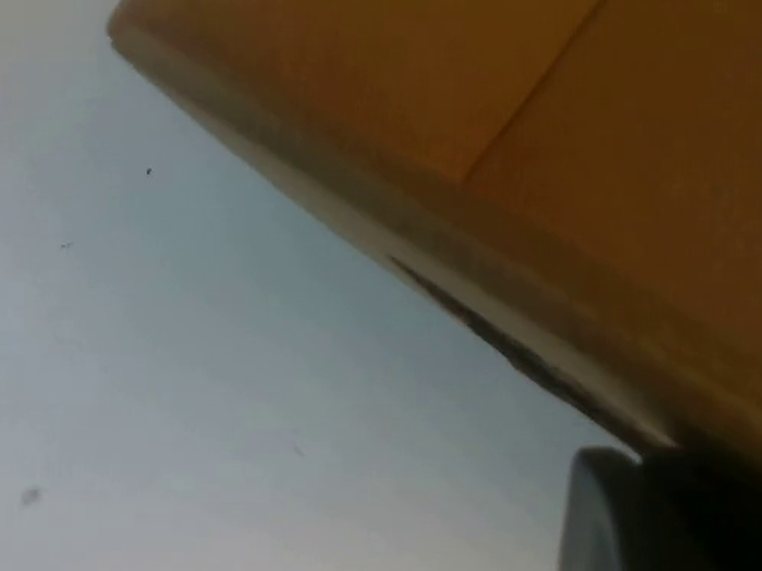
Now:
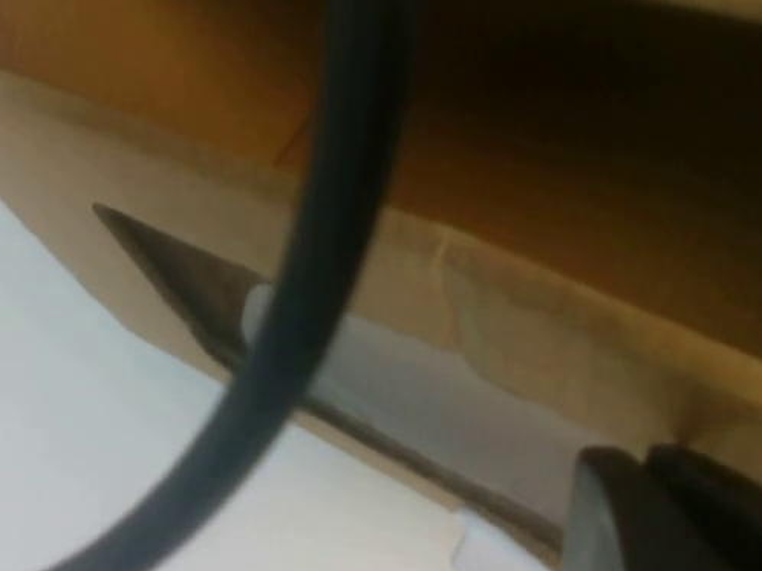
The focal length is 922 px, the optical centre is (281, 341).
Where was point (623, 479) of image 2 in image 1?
on the gripper
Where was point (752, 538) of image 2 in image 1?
on the gripper
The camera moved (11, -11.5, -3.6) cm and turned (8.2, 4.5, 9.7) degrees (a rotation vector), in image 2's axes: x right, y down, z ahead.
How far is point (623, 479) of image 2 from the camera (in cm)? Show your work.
Match in image 1: it moves with the camera, so can't triangulate
Depth by eye ≈ 10.3 cm
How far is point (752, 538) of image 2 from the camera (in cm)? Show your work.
Match in image 1: it moves with the camera, so can't triangulate
Depth by eye ≈ 9.0 cm
